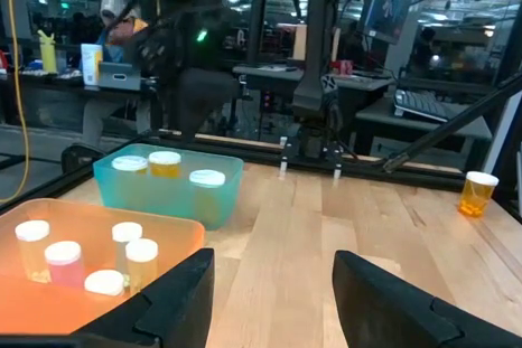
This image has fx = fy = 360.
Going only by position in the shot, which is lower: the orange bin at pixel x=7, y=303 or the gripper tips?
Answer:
In the shot, the orange bin at pixel x=7, y=303 appears lower than the gripper tips.
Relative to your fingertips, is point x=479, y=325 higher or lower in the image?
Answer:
Point x=479, y=325 is lower in the image.
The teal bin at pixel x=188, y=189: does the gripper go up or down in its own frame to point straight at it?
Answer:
Go down.
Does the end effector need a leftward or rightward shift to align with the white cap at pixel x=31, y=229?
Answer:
I'd say left.
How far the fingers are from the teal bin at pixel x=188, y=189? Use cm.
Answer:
Looks like 36 cm.
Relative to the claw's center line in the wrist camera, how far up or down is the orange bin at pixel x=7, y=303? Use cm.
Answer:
Around 10 cm down, I think.
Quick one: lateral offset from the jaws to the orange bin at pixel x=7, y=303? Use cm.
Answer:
Roughly 18 cm left.
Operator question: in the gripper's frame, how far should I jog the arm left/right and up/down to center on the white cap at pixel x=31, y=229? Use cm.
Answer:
It's 20 cm left and 7 cm down.
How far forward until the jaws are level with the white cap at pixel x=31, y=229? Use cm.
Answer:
20 cm forward.
